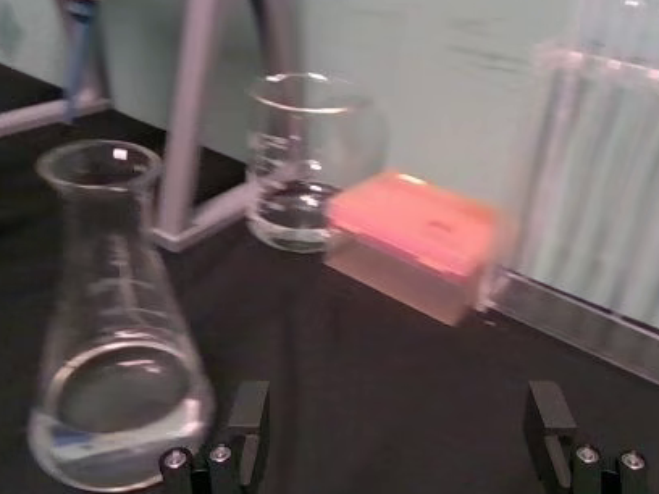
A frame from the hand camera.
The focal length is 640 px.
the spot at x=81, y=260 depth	26.5 cm
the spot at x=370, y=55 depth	49.8 cm
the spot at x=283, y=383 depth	37.4 cm
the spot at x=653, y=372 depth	39.6 cm
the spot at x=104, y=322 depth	27.9 cm
